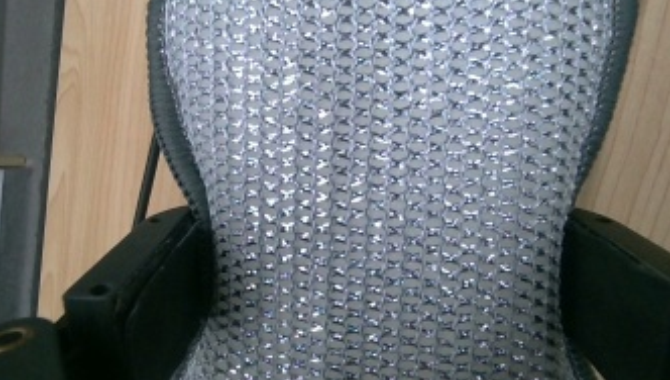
Depth to the surface at (x=39, y=162), please.
1146 mm
From this vantage point, how far off is the surface at (x=568, y=35)?
76 mm
Depth estimate for the surface at (x=277, y=61), please.
75 mm
What's the straight distance from the surface at (x=277, y=61) over to the surface at (x=39, y=162)?
1326 mm
The surface at (x=564, y=249) — depth?
81 mm
depth from camera for the surface at (x=212, y=130)
77 mm
the depth at the surface at (x=184, y=114)?
78 mm
